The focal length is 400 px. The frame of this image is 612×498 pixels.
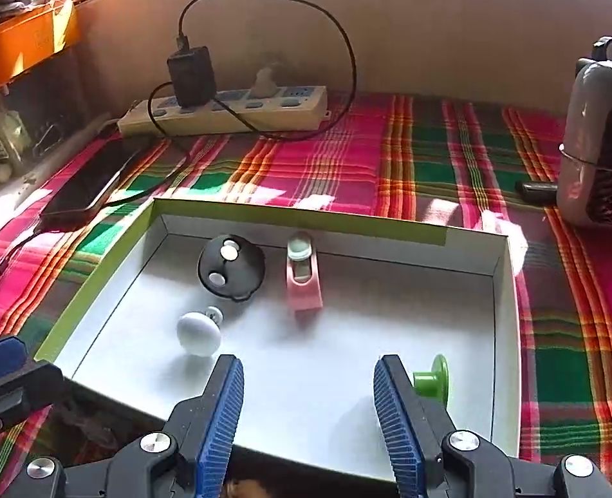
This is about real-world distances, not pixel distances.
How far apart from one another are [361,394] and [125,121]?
1.421 ft

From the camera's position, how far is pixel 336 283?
0.243 metres

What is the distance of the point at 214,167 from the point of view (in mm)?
366

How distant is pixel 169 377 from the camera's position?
8.02 inches

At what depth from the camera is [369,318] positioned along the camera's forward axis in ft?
0.725

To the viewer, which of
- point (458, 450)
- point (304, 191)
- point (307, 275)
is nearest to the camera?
point (458, 450)

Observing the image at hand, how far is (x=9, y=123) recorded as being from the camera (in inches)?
16.00

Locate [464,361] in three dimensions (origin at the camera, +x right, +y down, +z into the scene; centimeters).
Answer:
(8.5, 5.9, 19.3)

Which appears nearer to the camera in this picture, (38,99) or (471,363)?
(471,363)

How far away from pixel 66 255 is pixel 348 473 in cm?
28.9

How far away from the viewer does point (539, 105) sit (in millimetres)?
428

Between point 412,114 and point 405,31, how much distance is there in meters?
0.111

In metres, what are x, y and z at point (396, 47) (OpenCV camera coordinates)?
(0.111, -0.250, 0.437)

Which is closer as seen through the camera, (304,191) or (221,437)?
(221,437)

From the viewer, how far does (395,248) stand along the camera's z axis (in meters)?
0.241

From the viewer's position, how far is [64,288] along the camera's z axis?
269mm

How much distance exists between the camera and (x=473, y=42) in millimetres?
404

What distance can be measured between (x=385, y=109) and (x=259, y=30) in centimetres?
19.7

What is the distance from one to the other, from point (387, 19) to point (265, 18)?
0.154 metres

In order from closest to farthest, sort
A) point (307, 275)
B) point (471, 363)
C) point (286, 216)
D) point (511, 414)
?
point (511, 414) < point (471, 363) < point (307, 275) < point (286, 216)

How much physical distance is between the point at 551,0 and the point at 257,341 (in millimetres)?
484

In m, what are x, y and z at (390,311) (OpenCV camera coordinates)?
(0.049, 0.036, 0.223)
